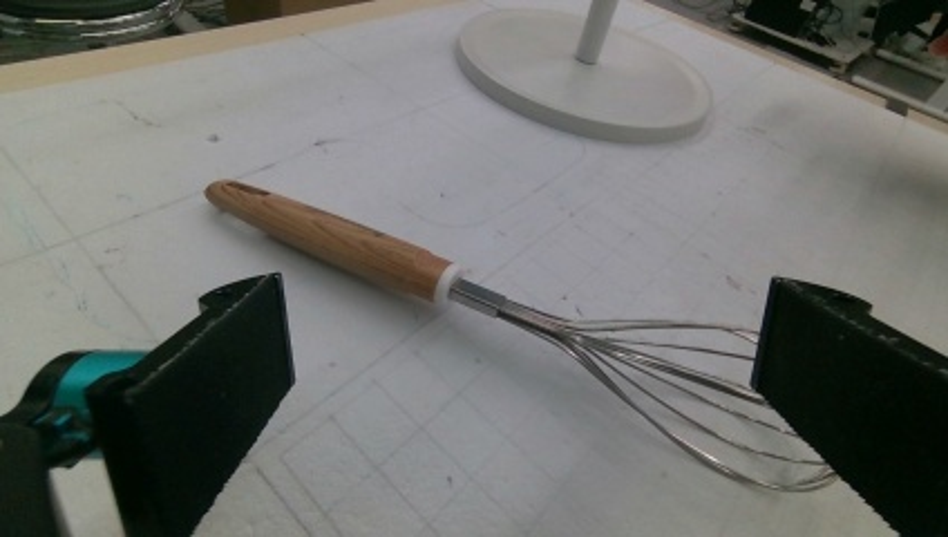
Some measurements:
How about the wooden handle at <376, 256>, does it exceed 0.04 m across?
nope

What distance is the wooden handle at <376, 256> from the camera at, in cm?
18.9

